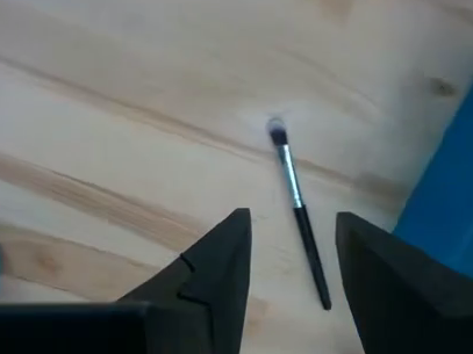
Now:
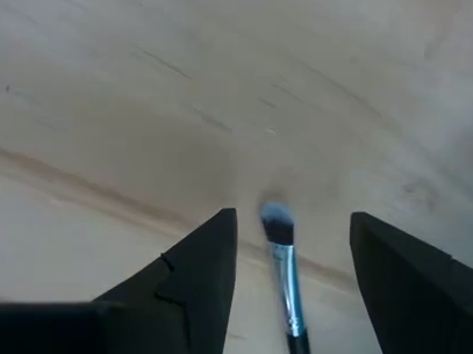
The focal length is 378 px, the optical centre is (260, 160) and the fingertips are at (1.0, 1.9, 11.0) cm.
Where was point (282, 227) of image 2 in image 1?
[280, 134]
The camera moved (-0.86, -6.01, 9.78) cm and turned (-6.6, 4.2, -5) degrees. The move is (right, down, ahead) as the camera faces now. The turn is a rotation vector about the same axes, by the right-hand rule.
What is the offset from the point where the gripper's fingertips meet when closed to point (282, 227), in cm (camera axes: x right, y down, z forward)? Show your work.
Match in image 1: (280, 134)
Lens distortion: small
With the camera's turn undone = (280, 134) rotated by (6.6, -4.2, 5) degrees = (257, 90)
Shift in y = 90 − 227 = -137 px
Pixels from centre = 90 − 160 = -70 px
Depth = (focal length × move down − pixels from centre × move ahead) ÷ shift = (378 × (-6.01) − (-70) × 9.78) ÷ (-137) = (-2271.78 − (-684.6)) ÷ (-137) = -1587.18 ÷ (-137) = 11.6 cm
Right of the camera = (x − centre x) × depth ÷ focal length = (282 − 260) × 11.6 ÷ 378 = 0.7 cm
Down from the camera = (y − centre y) × depth ÷ focal length = (227 − 160) × 11.6 ÷ 378 = 2.1 cm
From the fingertips = (right, down, depth) − fingertips = (0.7, 2.1, 11.6) − (1.0, 1.9, 11.0) = (-0.3, 0.2, 0.6) cm
Would the fingertips close on that exact spot? yes
